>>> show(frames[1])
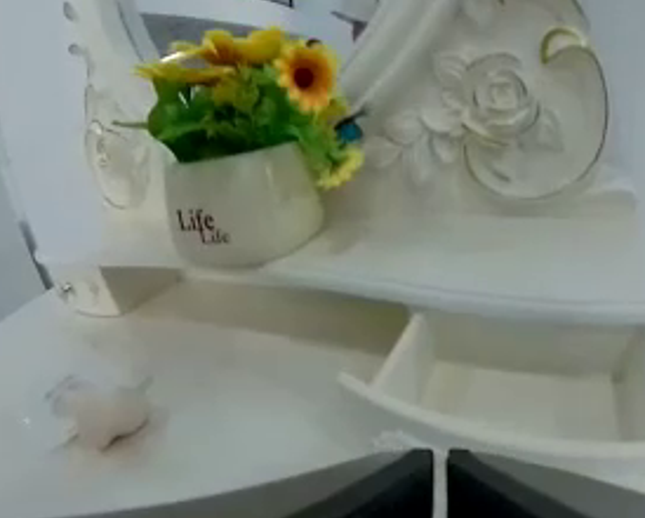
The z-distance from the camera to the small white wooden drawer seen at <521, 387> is eight inches.
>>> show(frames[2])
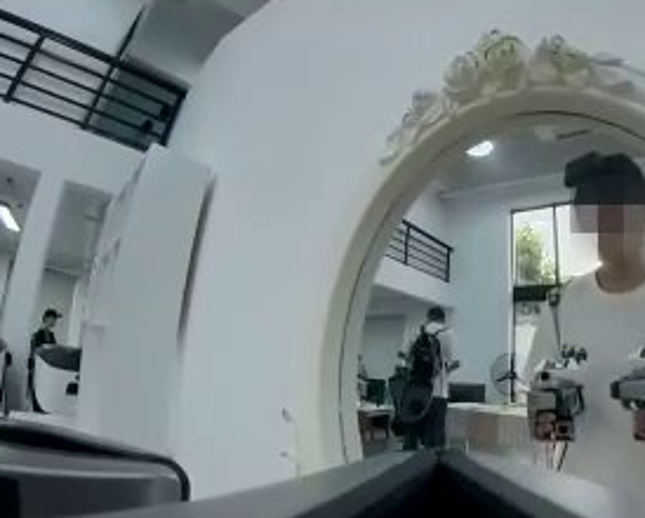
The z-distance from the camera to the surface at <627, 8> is ten inches.
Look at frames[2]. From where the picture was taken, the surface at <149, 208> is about fifty inches away.
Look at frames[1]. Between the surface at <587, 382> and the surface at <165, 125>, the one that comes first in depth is the surface at <587, 382>.
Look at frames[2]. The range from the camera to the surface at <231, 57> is eighty inches.
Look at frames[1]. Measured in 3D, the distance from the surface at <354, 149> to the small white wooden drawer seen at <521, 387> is eight inches.
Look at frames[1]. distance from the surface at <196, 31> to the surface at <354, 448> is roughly eighteen inches
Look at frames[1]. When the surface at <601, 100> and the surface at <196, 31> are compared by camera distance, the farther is the surface at <196, 31>.
